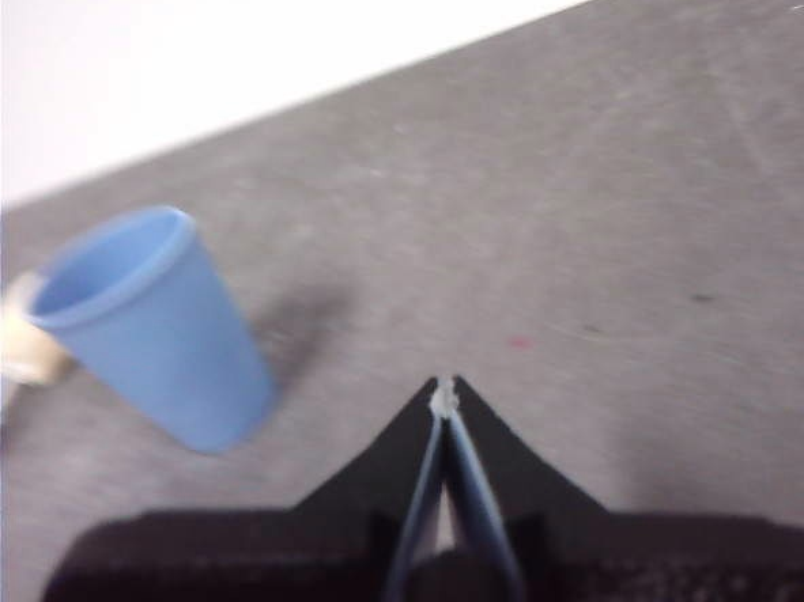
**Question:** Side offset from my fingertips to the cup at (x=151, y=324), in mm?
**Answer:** Left 126 mm

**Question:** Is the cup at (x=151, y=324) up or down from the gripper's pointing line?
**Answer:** Down

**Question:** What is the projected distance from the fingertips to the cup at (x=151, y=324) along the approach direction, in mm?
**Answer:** 124 mm

